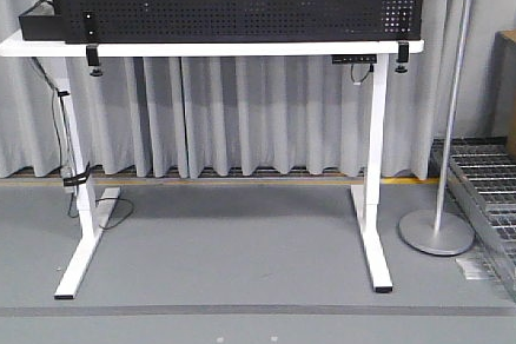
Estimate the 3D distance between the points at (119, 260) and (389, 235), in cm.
101.4
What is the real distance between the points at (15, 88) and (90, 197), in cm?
74.3
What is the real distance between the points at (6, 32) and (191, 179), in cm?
98.4
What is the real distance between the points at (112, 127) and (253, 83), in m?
0.648
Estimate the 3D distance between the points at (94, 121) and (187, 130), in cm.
45.0
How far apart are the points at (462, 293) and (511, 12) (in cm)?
124.2
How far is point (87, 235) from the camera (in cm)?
219.9
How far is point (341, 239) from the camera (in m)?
2.241
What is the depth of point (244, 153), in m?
2.569
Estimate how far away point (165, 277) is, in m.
2.047
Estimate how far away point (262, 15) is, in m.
1.598
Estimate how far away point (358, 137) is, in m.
2.515
